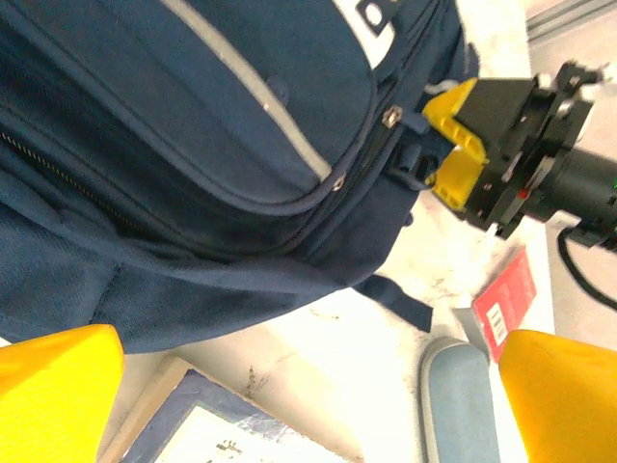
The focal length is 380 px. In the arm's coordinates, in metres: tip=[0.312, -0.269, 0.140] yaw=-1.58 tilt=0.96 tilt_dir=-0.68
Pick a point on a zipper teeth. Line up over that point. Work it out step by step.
Zipper teeth: at (103, 204)
Where the gripper would land: (163, 324)
Error right in the image: about -0.031 m
Error up in the image: about 0.049 m
Image right, in the arm's axes = (cos(yaw), sin(yaw)) = (cos(-1.58), sin(-1.58)) = (-0.009, -1.000)
Image up, in the arm's axes = (-sin(yaw), cos(yaw)) = (1.000, -0.009)
Move = error right * image right + error up * image up = -0.031 * (-0.009, -1.000) + 0.049 * (1.000, -0.009) = (0.049, 0.031) m
New position = tip + move = (0.312, -0.269) + (0.049, 0.031) = (0.361, -0.238) m
Distance to move = sqrt(0.049^2 + 0.031^2) = 0.058 m
Lined up before moving (within 0.02 m)? 0.058 >= 0.02, so no
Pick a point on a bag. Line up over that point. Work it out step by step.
Bag: at (290, 185)
Where the gripper would land: (163, 324)
Error right in the image: about 0.046 m
Error up in the image: about 0.067 m
Image right, in the arm's axes = (cos(yaw), sin(yaw)) = (cos(-1.58), sin(-1.58)) = (-0.009, -1.000)
Image up, in the arm's axes = (-sin(yaw), cos(yaw)) = (1.000, -0.009)
Move = error right * image right + error up * image up = 0.046 * (-0.009, -1.000) + 0.067 * (1.000, -0.009) = (0.067, -0.047) m
New position = tip + move = (0.312, -0.269) + (0.067, -0.047) = (0.379, -0.316) m
Distance to move = sqrt(0.067^2 + (-0.047)^2) = 0.082 m
Lined up before moving (within 0.02 m)? 0.082 >= 0.02, so no
